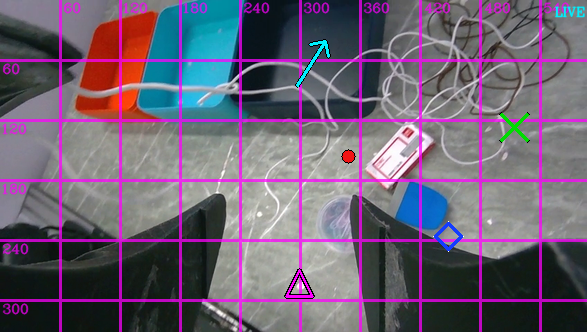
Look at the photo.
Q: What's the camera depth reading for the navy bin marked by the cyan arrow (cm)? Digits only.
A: 41.5
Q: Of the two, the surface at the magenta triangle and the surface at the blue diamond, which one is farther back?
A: surface at the magenta triangle
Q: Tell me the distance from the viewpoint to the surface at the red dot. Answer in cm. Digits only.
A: 36.9
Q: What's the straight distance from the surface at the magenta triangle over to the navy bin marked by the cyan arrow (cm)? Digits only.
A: 32.1
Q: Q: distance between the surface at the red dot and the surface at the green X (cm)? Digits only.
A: 17.3
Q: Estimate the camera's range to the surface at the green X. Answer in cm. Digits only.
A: 29.9
